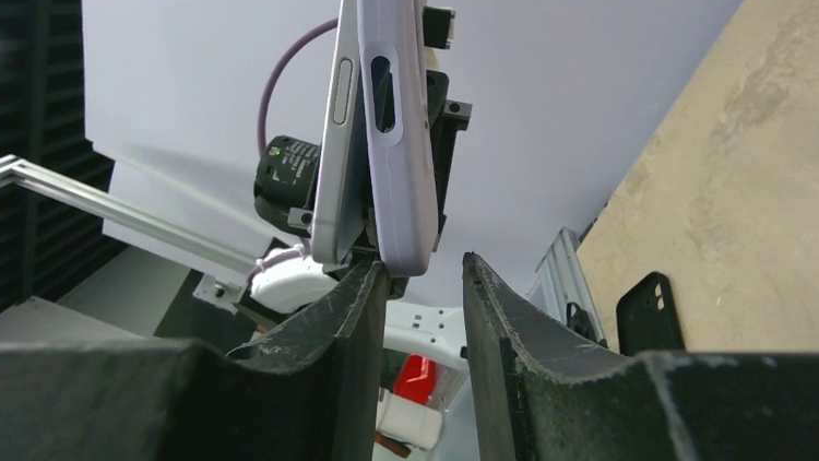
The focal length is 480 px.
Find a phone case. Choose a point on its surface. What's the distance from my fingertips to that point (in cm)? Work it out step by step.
Where the fingertips would meet: pixel (421, 289), depth ≈ 14.8 cm
Phone case: pixel (382, 61), depth ≈ 11.8 cm
Forward = object depth − fingertip depth = 11.8 − 14.8 = -3.0 cm
Right of the fingertips ≈ -0.9 cm
Down from the fingertips ≈ -6.2 cm
Straight-line distance = √(forward² + right² + down²) = √((-3.0)² + (-0.9)² + (-6.2)²) = 6.9 cm
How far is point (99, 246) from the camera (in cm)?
339.3
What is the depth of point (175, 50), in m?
0.802
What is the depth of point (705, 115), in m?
0.544
